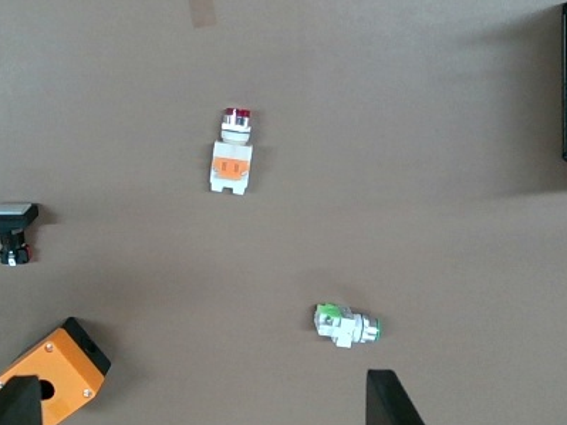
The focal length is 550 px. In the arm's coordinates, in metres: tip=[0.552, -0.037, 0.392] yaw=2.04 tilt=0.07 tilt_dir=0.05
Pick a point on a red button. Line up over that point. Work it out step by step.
Red button: at (233, 152)
Going straight down, the gripper lands at: (242, 181)
Offset right in the picture ≈ -0.007 m
Offset up in the picture ≈ 0.027 m
Picture right, in the arm's axes = (cos(yaw), sin(yaw)) = (cos(2.04), sin(2.04)) = (-0.452, 0.892)
Picture up, in the arm's axes = (-sin(yaw), cos(yaw)) = (-0.892, -0.452)
Move = offset right × picture right + offset up × picture up = -0.007 × (-0.452, 0.892) + 0.027 × (-0.892, -0.452) = (-0.021, -0.018) m
New position = tip + move = (0.552, -0.037) + (-0.021, -0.018) = (0.531, -0.055) m
Distance to move = √((-0.021)² + (-0.018)²) = 0.028 m
Lined up already (within 0.02 m)? 0.028 ≥ 0.02, so no
